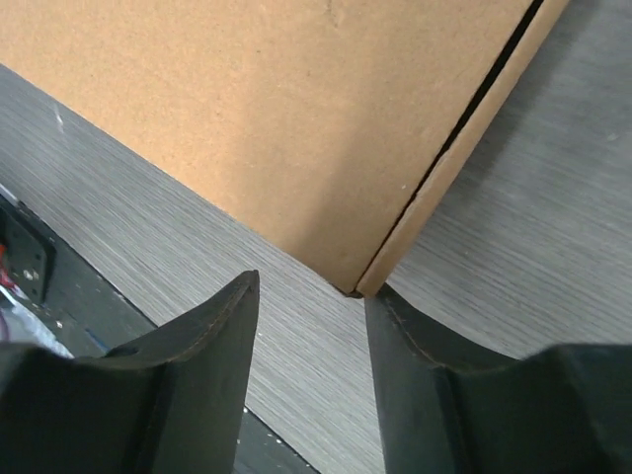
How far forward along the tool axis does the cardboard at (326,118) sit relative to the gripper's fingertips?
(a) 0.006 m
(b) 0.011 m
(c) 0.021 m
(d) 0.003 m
c

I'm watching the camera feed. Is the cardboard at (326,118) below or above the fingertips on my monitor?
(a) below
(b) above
b

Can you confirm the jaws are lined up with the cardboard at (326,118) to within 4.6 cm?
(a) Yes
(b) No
b

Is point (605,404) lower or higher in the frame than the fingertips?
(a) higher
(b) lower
b

